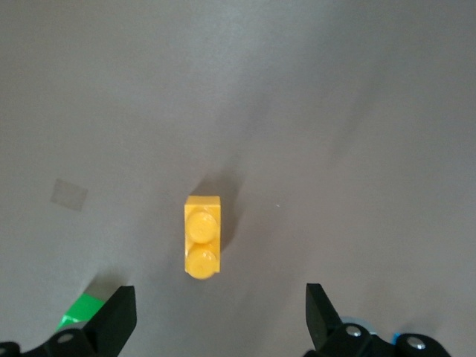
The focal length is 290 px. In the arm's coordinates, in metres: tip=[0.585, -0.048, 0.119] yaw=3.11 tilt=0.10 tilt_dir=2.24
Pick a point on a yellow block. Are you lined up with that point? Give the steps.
Yellow block: pixel (202, 210)
Where the gripper would land: (221, 236)
Offset right in the image ≈ -0.016 m
Offset up in the image ≈ 0.024 m
Image right, in the arm's axes = (cos(yaw), sin(yaw)) = (cos(3.11), sin(3.11)) = (-1.000, 0.032)
Image up, in the arm's axes = (-sin(yaw), cos(yaw)) = (-0.032, -1.000)
Move = offset right × image right + offset up × image up = -0.016 × (-1.000, 0.032) + 0.024 × (-0.032, -1.000) = (0.015, -0.025) m
Goal = tip + move = (0.585, -0.048) + (0.015, -0.025) = (0.600, -0.073) m
Distance to move = √(0.015² + (-0.025)²) = 0.029 m
Lined up (within 0.02 m)? 0.029 ≥ 0.02, so no
